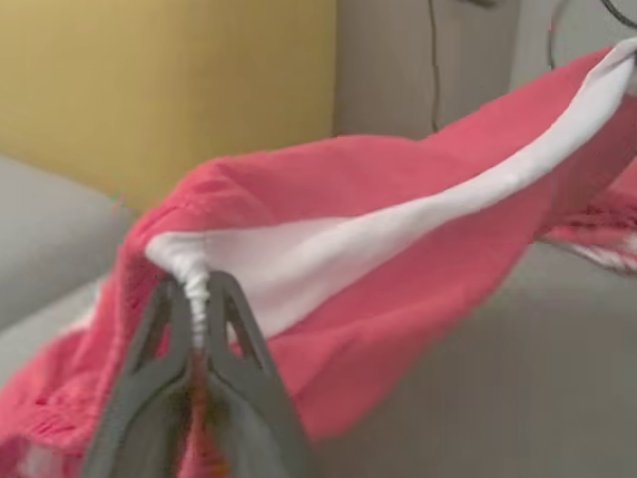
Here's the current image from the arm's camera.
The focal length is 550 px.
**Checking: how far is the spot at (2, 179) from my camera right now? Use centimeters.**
Close to 66 centimeters.

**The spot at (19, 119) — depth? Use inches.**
Close to 31 inches.

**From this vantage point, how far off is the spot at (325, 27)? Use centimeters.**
74 centimeters or so.

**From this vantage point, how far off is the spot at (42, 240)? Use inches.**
Roughly 21 inches from the viewpoint.

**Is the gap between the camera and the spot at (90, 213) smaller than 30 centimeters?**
No

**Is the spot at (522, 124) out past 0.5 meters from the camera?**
No

